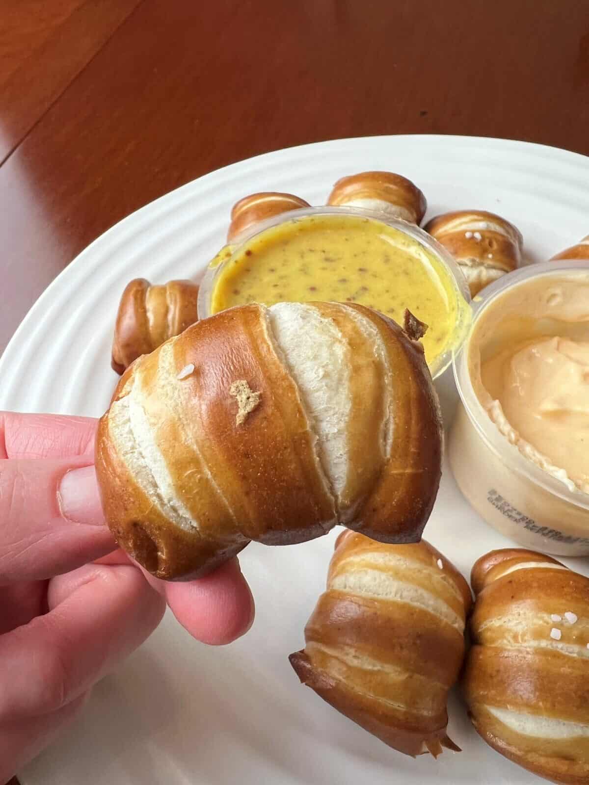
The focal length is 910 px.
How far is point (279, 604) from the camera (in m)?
0.214
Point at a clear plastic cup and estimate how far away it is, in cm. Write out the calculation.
Position in the image: (365, 214)
Edges: (222, 249), (469, 291)
Span in the image = √((469 - 222)² + (291 - 249)²) = 251 px
True span ≈ 6.9 cm
Depth = focal length · true span / span in the image = 910 · 6.9 / 251 = 25.0 cm
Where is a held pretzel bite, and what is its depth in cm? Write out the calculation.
Position in the image: (270, 435)
Edges: (98, 480), (435, 395)
Span in the image = √((435 - 98)² + (480 - 395)²) = 348 px
True span ≈ 5.2 cm
Depth = focal length · true span / span in the image = 910 · 5.2 / 348 = 13.6 cm
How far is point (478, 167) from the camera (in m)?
0.294
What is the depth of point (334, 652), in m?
0.183
